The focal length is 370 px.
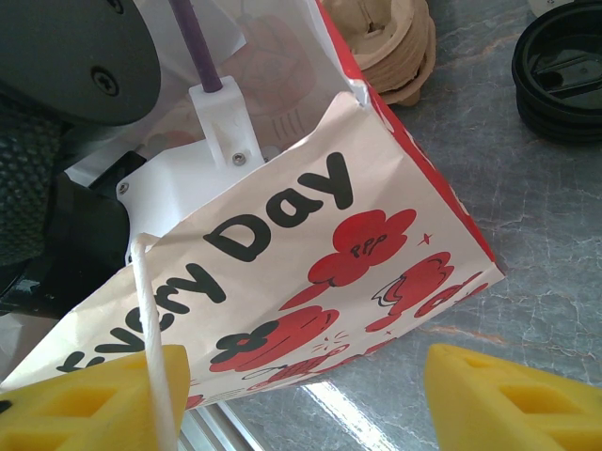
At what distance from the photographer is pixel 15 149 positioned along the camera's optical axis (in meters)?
0.065

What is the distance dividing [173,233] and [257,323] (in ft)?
0.197

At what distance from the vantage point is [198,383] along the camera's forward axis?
16.4 centimetres

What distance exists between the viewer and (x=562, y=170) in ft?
0.912

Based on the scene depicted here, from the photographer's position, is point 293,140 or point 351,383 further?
point 351,383

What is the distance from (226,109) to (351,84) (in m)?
0.096

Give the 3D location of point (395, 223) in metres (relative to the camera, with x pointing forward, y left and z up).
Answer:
(0.119, -0.029, 0.000)

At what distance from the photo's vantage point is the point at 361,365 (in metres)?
0.318

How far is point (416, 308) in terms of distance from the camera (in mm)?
216

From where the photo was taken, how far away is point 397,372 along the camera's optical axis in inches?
11.84

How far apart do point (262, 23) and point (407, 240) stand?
11.7 cm

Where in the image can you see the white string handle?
(150, 319)

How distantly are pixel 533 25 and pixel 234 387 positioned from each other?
0.300m

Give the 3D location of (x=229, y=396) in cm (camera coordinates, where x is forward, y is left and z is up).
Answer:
(20.6, 4.3, -9.8)

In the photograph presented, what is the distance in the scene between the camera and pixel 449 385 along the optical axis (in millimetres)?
79

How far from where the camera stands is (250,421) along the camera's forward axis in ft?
1.180

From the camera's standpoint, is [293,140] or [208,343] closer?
[208,343]

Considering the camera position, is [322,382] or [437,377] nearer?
[437,377]
